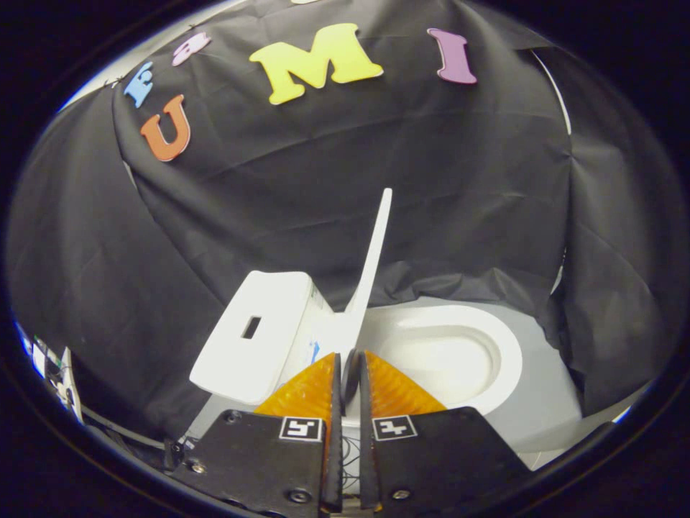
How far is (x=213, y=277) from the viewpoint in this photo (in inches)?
46.57

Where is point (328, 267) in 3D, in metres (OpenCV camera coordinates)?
(-0.083, 0.048, 1.181)

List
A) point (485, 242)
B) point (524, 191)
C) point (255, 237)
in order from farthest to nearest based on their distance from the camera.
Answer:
point (255, 237) > point (485, 242) > point (524, 191)

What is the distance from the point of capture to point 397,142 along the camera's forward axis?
68.4 centimetres

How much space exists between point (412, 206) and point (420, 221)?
94 millimetres

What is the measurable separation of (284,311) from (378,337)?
28.9cm

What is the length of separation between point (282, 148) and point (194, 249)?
779 millimetres

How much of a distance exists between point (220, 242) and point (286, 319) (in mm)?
880

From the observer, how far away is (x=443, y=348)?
0.563 metres

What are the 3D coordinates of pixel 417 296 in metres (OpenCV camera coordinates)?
(0.417, 0.247, 1.267)

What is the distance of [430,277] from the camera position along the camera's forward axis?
3.789ft

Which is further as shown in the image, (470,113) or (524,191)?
(524,191)

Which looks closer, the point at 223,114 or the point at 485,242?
the point at 223,114

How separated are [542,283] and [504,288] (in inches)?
8.29

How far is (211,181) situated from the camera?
33.67 inches

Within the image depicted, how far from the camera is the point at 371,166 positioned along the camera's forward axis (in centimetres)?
76.9

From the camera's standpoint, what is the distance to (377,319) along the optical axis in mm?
639

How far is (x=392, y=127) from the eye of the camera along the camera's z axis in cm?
64.3

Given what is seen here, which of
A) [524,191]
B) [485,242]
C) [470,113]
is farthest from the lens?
[485,242]

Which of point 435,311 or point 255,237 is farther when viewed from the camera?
point 255,237

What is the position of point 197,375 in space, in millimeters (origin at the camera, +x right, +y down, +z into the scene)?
(-297, 262, 331)

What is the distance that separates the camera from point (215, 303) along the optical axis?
3.996ft

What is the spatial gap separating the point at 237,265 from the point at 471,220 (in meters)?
1.230
